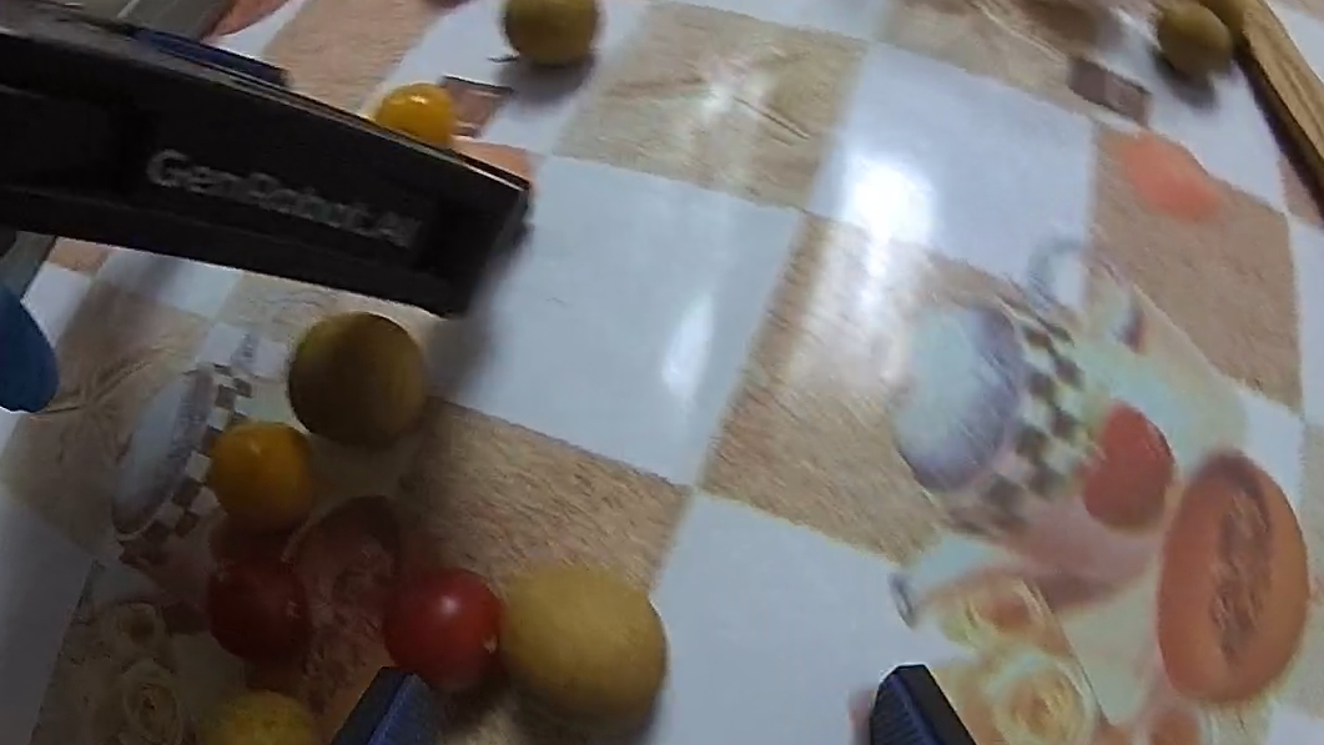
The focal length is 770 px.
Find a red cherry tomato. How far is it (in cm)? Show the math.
Location: (443, 620)
Edge pixels: (434, 686), (449, 568)
Apparent size = √((449 - 434)² + (686 - 568)²) = 119 px
Physical size ≈ 2.0 cm
Distance from the camera = focal length × physical size / apparent size = 770 × 2.0 / 119 = 12.9 cm
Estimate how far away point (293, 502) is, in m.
0.137
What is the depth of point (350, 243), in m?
0.096
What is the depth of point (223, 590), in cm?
12.6
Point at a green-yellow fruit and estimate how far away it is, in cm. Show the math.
Location: (582, 637)
Edge pixels: (501, 648), (666, 648)
Apparent size = 666 - 501 = 165 px
Physical size ≈ 2.6 cm
Distance from the camera = focal length × physical size / apparent size = 770 × 2.6 / 165 = 12.1 cm
